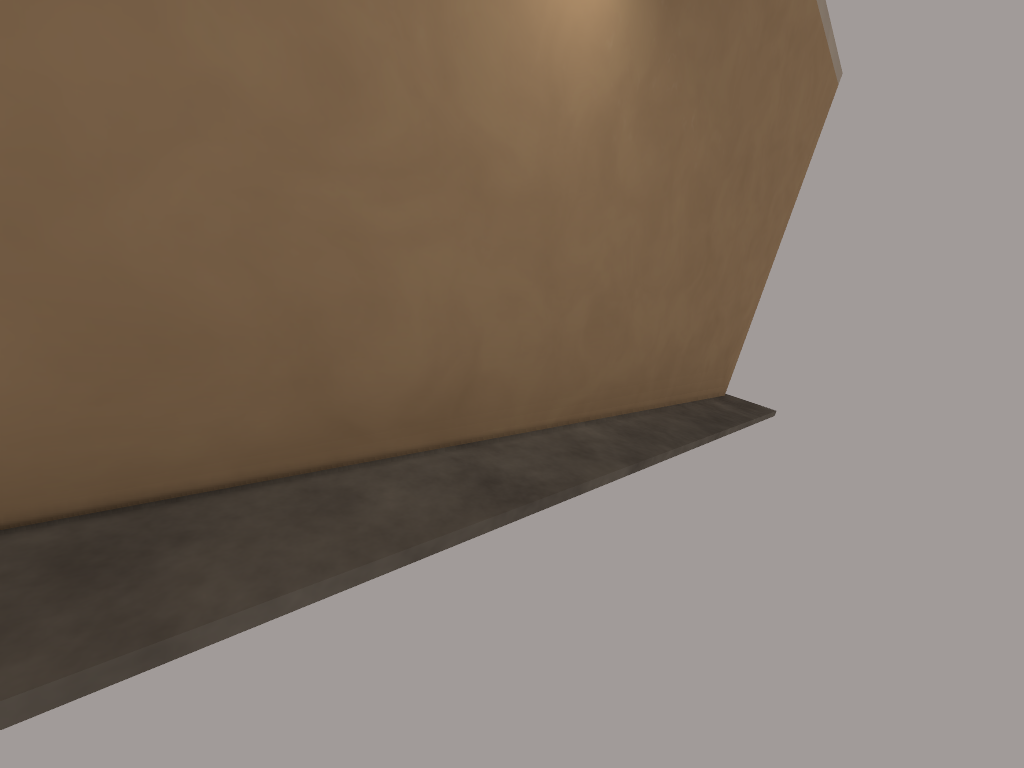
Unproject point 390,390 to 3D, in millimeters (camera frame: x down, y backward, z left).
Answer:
(21, -1296, 384)

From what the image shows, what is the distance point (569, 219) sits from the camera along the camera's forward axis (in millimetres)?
1604

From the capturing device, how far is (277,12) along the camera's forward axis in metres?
0.819

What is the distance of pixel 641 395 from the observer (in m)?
2.599

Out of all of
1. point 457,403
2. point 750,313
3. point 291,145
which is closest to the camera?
point 291,145

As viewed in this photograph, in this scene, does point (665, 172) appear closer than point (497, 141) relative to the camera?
No

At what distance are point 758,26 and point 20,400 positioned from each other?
315.7 centimetres

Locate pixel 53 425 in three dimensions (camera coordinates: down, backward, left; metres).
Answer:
(0.080, -0.793, 0.887)

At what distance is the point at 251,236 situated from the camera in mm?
912

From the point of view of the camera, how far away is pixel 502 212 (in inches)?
53.86

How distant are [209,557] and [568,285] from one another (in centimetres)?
146.0

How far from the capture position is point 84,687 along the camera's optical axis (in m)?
0.604

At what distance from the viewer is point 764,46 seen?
7.254 feet

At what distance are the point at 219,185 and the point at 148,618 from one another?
0.818 m

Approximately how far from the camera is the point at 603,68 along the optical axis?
146.6 centimetres

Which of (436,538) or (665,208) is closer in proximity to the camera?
(436,538)

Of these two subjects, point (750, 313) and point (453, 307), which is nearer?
point (453, 307)

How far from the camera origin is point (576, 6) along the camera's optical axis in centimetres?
130.1

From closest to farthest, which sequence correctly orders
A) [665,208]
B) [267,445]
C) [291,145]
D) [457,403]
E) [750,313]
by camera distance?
[291,145]
[267,445]
[457,403]
[665,208]
[750,313]

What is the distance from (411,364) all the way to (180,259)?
2.054ft

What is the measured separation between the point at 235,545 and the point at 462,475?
654 mm

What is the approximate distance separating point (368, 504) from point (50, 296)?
754 mm

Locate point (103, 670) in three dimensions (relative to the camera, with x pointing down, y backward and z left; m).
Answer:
(0.429, -0.614, 0.612)
